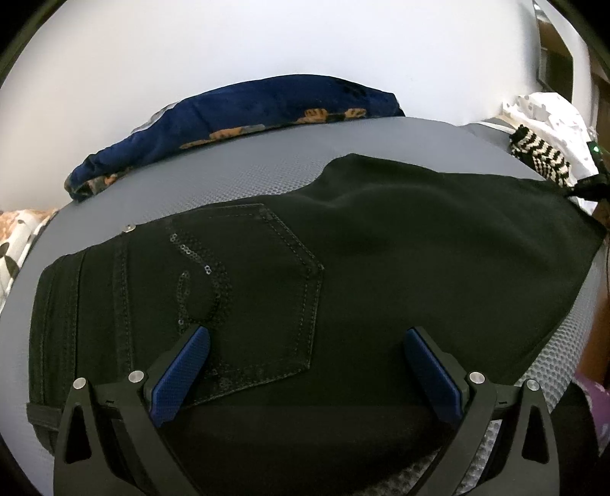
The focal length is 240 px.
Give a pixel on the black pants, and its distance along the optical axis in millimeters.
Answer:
[381, 259], 140 millimeters

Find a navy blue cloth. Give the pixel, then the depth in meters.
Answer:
(244, 114), 0.384 meters

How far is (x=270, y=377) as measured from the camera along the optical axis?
3.84 inches

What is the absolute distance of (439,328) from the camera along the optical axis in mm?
110

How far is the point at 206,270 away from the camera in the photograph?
12.4 centimetres

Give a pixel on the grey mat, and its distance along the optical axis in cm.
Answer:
(244,171), 28.6 cm

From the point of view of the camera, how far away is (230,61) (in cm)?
37.2

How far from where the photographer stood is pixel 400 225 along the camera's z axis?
0.157 meters

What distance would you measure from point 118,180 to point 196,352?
49.3 cm

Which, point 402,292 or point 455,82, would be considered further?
point 455,82

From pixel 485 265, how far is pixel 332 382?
0.453 feet

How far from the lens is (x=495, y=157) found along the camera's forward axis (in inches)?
13.71

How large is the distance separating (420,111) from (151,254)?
0.785 meters

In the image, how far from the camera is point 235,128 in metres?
0.395

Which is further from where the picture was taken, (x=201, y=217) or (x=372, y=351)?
(x=201, y=217)

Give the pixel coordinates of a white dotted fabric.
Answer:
[549, 110]

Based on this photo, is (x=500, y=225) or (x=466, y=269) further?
(x=500, y=225)

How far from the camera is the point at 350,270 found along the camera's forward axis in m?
0.136

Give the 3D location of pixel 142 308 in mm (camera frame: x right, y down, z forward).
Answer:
(-92, 29, 107)

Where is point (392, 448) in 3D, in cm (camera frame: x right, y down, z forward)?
(3.5, 7.7, 6.6)

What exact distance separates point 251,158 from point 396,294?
28.8cm
